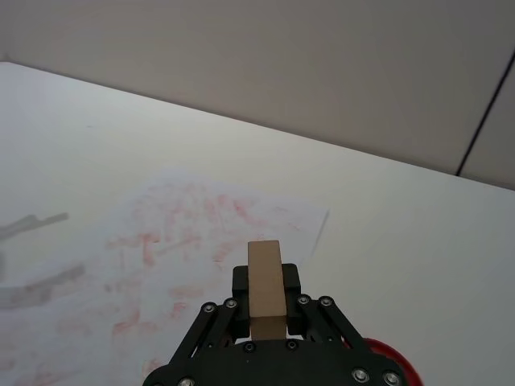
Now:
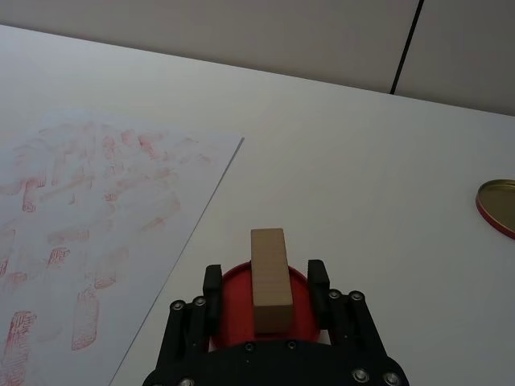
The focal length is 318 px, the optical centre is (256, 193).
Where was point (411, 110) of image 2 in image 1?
[482, 195]
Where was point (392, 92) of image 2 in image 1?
[458, 172]
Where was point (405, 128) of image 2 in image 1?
[479, 213]
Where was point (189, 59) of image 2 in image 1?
[269, 129]
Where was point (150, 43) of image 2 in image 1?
[233, 112]
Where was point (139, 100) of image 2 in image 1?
[230, 165]
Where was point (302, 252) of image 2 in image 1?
[396, 330]
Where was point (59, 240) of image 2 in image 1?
[178, 295]
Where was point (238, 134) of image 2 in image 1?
[322, 207]
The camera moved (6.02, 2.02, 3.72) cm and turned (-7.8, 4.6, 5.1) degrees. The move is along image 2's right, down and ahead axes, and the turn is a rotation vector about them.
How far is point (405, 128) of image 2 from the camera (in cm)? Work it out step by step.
Same point in image 1: (479, 213)
Lens distortion: small
With the camera's turn undone = (479, 213) rotated by (7.8, -4.6, -5.1) degrees = (443, 152)
Parallax in x = 443 - 405 = 38 px
Pixels from centre = 443 - 256 = 187 px
Depth = (focal length × move right - pixels from centre × move ahead) / parallax = (318 × 6.02 - 187 × 3.72) / 38 = (1914.36 - 695.64) / 38 = 1218.72 / 38 = 32.1 cm
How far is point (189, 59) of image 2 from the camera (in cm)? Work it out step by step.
Same point in image 1: (269, 129)
Lens distortion: small
With the camera's turn undone = (269, 129) rotated by (7.8, -4.6, -5.1) degrees = (236, 83)
Parallax in x = 236 - 189 = 47 px
Pixels from centre = 236 - 256 = -20 px
Depth = (focal length × move right - pixels from centre × move ahead) / parallax = (318 × 6.02 - (-20) × 3.72) / 47 = (1914.36 - (-74.4)) / 47 = 1988.76 / 47 = 42.3 cm
